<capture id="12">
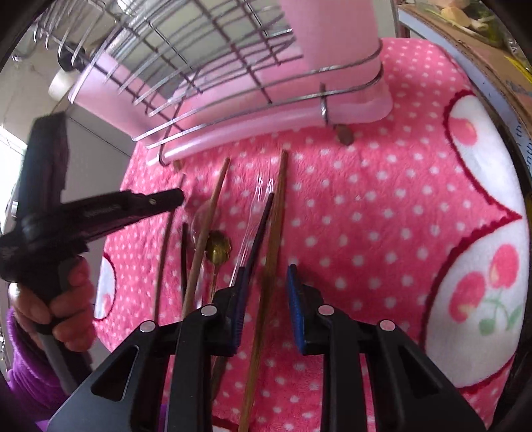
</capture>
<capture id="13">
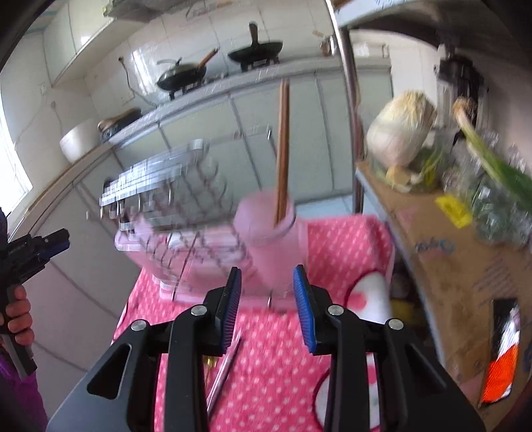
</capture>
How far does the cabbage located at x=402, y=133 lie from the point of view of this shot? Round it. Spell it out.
twelve inches
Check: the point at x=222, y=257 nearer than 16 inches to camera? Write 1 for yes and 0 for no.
1
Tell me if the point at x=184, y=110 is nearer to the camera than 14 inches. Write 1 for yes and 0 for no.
0
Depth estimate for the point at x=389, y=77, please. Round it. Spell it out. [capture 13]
twenty-six inches
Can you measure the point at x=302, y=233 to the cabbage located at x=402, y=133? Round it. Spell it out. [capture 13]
eleven inches
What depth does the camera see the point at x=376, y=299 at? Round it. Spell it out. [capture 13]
ten inches
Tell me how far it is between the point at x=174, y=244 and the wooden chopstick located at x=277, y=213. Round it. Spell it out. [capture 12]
four inches
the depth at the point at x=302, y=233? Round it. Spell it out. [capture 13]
fourteen inches
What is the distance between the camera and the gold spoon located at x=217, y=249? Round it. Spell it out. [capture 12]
six inches
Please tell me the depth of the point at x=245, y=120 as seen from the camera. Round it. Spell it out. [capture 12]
six inches
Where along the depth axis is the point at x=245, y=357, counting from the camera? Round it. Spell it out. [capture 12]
five inches
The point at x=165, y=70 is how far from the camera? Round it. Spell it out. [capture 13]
forty-two inches
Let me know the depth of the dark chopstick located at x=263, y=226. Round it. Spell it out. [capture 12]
six inches
